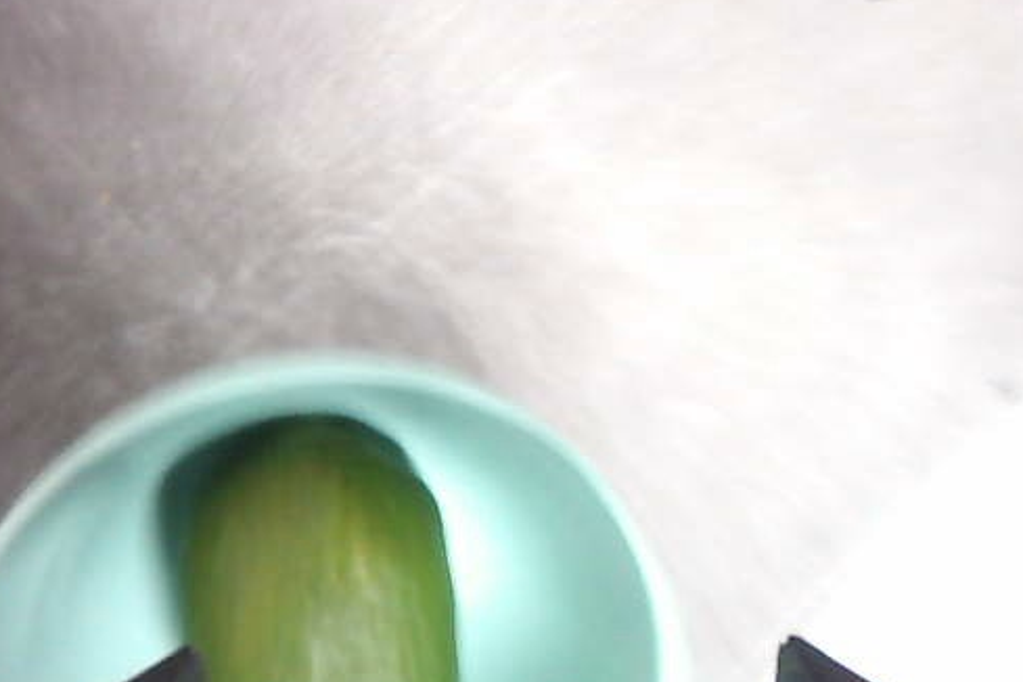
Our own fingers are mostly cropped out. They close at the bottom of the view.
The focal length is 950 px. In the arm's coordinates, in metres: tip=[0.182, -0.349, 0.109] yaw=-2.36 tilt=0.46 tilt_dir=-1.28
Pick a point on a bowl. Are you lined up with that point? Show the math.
Bowl: at (584, 628)
Spot straight below the gripper: (442, 619)
Offset right in the picture ≈ 0.030 m
Offset up in the picture ≈ -0.005 m
Picture right, in the arm's axes = (cos(yaw), sin(yaw)) = (cos(-2.36), sin(-2.36)) = (-0.710, -0.704)
Picture up, in the arm's axes = (-sin(yaw), cos(yaw)) = (0.704, -0.710)
Move = offset right × picture right + offset up × picture up = 0.030 × (-0.710, -0.704) + (-0.005) × (0.704, -0.710) = (-0.025, -0.018) m
New position = tip + move = (0.182, -0.349) + (-0.025, -0.018) = (0.157, -0.367) m
Distance to move = √((-0.025)² + (-0.018)²) = 0.031 m
Lined up (within 0.02 m)? 0.031 ≥ 0.02, so no
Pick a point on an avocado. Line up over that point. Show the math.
Avocado: at (323, 662)
Spot straight below the gripper: (442, 619)
Offset right in the picture ≈ -0.021 m
Offset up in the picture ≈ -0.006 m
Picture right, in the arm's axes = (cos(yaw), sin(yaw)) = (cos(-2.36), sin(-2.36)) = (-0.710, -0.704)
Picture up, in the arm's axes = (-sin(yaw), cos(yaw)) = (0.704, -0.710)
Move = offset right × picture right + offset up × picture up = -0.021 × (-0.710, -0.704) + (-0.006) × (0.704, -0.710) = (0.011, 0.019) m
New position = tip + move = (0.182, -0.349) + (0.011, 0.019) = (0.193, -0.330) m
Distance to move = √(0.011² + 0.019²) = 0.022 m
Lined up before moving (within 0.02 m)? 0.022 ≥ 0.02, so no
